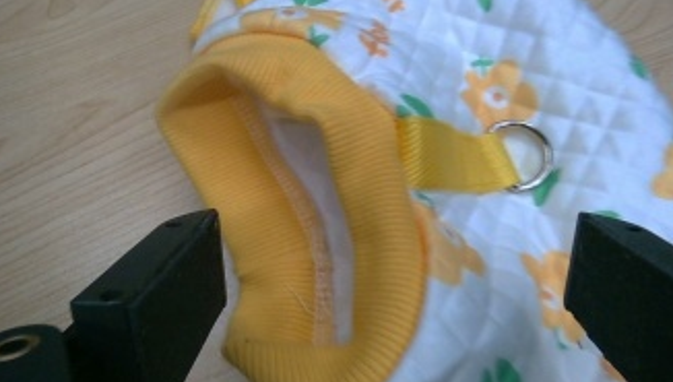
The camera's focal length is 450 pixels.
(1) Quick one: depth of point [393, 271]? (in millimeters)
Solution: About 98 millimeters
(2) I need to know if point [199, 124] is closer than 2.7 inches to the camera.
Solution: No
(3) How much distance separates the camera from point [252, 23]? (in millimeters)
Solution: About 140 millimeters
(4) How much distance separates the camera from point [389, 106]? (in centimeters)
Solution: About 12.4 centimeters
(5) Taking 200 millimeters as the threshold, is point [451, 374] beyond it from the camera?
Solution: No
